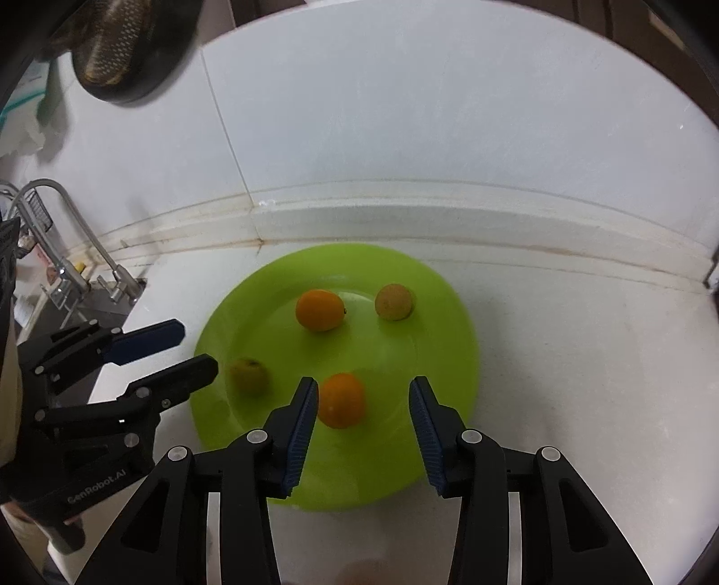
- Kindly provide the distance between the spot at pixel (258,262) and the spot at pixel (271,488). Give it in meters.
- About 0.266 m.
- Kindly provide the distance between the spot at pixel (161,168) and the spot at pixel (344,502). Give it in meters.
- About 0.392 m.
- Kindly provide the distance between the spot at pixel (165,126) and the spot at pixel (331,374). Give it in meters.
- About 0.321 m.
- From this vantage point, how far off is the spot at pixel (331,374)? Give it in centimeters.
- It's roughly 19.3 cm from the lens.
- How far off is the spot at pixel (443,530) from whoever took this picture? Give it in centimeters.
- The depth is 12.1 cm.
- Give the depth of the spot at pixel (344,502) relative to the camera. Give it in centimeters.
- I'd estimate 12.6 cm.
